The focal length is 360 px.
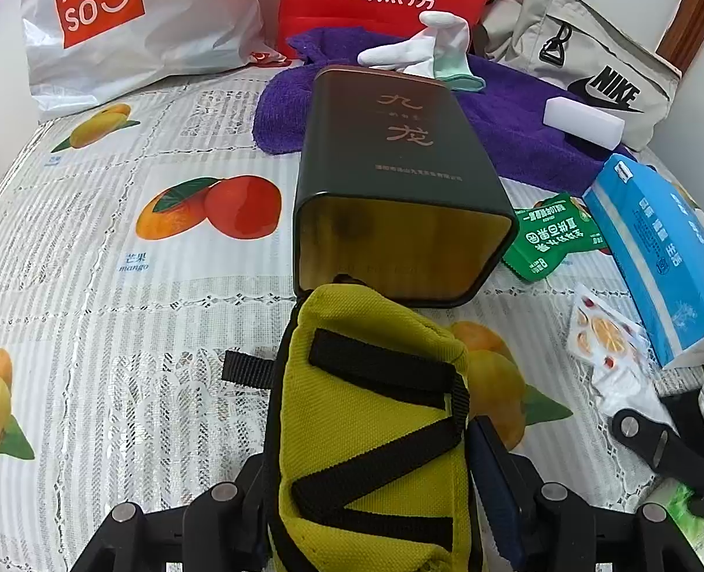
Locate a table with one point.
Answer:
(75, 289)

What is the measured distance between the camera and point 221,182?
0.195m

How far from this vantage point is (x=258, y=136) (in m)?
0.209

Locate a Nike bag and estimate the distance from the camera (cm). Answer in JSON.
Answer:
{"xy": [586, 63], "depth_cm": 31.0}

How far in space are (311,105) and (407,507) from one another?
15.9 cm

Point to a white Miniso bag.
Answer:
(127, 9)

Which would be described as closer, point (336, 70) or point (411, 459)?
point (411, 459)

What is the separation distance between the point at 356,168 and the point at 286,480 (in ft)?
0.311

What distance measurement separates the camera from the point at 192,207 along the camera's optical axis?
18.1 centimetres

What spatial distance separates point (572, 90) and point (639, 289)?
0.321 m

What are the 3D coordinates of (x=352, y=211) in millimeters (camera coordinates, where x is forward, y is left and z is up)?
(113, 0, 24)

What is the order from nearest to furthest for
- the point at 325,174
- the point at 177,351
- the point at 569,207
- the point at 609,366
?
the point at 325,174 → the point at 177,351 → the point at 609,366 → the point at 569,207

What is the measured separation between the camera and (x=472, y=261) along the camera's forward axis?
0.136 m

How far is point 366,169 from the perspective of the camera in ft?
0.376

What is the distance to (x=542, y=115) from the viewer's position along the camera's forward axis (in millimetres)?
328

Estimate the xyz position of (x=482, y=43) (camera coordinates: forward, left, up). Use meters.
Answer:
(0.371, -0.159, 0.331)

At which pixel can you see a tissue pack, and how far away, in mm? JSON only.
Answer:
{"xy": [673, 253], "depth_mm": 154}

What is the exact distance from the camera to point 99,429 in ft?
0.352

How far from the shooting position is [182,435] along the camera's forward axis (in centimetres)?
11.3

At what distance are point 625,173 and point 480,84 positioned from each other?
0.646 ft

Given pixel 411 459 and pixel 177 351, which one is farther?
pixel 177 351
